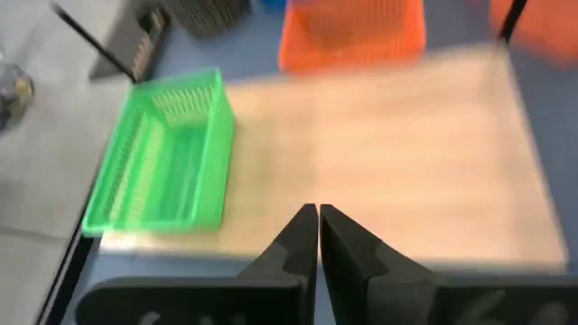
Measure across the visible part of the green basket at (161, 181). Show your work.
Actual span ≈ 12.0 cm
Opposite edges: (106, 153), (231, 149)
Span in the image = sqrt((231 - 106)^2 + (153 - 149)^2) = 125 px
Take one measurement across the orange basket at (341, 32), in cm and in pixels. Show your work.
Actual span ≈ 15.3 cm
Opposite edges: (281, 38), (424, 27)
Span in the image = sqrt((424 - 281)^2 + (38 - 27)^2) = 143 px
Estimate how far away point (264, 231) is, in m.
0.263
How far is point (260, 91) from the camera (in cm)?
33.1
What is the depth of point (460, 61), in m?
0.273
